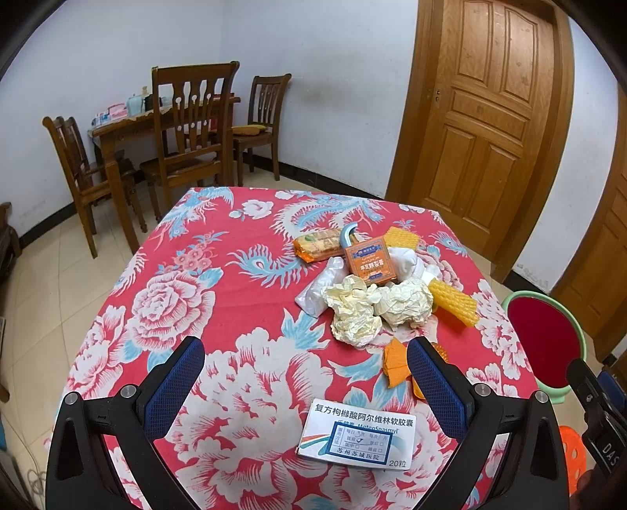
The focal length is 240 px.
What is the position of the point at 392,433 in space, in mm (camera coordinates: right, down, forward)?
(66, 128, 148)

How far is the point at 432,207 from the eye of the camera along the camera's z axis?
4.998 feet

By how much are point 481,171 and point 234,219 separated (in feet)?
5.10

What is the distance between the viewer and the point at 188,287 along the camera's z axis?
270 mm

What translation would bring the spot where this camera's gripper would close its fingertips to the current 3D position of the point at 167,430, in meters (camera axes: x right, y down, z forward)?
(-0.051, 0.024, -0.068)

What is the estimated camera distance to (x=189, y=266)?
297 millimetres

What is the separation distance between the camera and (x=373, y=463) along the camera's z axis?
0.13 meters

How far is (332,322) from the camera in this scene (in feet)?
0.83

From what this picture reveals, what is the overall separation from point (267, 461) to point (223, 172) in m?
1.29

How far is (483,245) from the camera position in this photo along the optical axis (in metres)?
1.37

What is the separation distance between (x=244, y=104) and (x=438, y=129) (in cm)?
168.2

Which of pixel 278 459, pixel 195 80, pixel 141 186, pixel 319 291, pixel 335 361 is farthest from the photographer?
pixel 141 186

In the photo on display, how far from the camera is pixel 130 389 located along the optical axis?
61mm

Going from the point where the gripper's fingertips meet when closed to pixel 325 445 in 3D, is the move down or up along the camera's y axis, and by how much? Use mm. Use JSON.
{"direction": "down", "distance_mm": 94}

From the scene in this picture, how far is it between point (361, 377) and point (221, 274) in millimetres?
204

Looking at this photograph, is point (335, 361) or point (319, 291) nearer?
point (335, 361)

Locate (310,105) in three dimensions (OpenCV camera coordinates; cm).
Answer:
(1.4, -121.3, 151.3)

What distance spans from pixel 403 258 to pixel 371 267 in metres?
0.05

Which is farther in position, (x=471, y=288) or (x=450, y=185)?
(x=450, y=185)

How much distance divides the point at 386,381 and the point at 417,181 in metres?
1.65

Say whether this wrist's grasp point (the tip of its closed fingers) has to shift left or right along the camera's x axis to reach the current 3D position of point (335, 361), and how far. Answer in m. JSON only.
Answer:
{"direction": "right", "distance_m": 0.026}

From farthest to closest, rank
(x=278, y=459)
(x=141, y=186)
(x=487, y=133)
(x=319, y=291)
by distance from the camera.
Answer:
1. (x=141, y=186)
2. (x=487, y=133)
3. (x=319, y=291)
4. (x=278, y=459)

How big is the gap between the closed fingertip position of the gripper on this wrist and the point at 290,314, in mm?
130

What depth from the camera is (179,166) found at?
3.247 ft

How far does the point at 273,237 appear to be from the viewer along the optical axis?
1.190 ft

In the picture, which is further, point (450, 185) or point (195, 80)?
point (450, 185)

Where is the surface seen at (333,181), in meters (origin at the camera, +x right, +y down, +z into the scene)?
(0.193, -0.662, 1.752)
